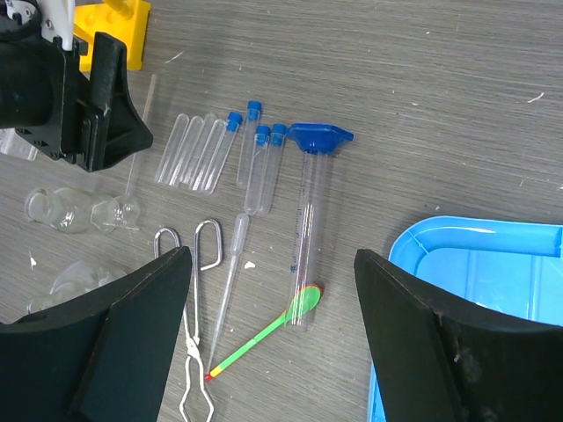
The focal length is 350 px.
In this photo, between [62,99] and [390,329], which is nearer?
[390,329]

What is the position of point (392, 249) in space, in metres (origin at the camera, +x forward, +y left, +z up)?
(0.272, -0.092, -0.027)

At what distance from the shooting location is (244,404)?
0.313 metres

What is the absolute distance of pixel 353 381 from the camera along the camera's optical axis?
0.286 metres

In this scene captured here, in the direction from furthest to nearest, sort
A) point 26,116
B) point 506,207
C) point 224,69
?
point 224,69 → point 506,207 → point 26,116

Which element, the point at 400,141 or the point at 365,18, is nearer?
the point at 400,141

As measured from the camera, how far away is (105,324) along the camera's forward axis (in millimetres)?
77

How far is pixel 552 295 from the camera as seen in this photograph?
245 millimetres

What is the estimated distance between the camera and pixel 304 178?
0.977 ft

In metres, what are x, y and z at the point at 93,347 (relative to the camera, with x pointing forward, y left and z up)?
(0.072, 0.039, -0.028)

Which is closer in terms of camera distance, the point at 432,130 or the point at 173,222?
the point at 432,130

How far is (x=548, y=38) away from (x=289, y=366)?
340mm

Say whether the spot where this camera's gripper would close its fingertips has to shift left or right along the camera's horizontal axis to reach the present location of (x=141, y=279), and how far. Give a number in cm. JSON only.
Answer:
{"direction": "left", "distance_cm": 3.9}

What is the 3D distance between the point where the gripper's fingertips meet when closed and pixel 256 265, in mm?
176

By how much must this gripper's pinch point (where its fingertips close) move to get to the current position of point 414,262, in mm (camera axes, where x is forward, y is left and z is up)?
(120, -110, -19)

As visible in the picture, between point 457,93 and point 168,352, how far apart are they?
29.0 cm

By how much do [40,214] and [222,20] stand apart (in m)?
0.262

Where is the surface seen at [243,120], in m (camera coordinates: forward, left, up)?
(0.341, 0.033, 0.093)

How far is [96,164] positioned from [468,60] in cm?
31.4

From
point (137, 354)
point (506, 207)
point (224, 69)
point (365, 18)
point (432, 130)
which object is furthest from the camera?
point (224, 69)

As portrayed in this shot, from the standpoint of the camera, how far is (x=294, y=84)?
12.97 inches

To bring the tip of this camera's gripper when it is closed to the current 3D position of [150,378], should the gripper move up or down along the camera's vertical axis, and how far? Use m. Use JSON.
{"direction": "down", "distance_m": 0.032}

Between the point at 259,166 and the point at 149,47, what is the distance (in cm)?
20.2

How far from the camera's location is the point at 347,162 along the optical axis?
30.6cm

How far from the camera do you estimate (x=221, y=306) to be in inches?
12.95

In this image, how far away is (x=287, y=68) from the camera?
333mm

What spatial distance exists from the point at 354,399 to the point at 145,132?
29.8 cm
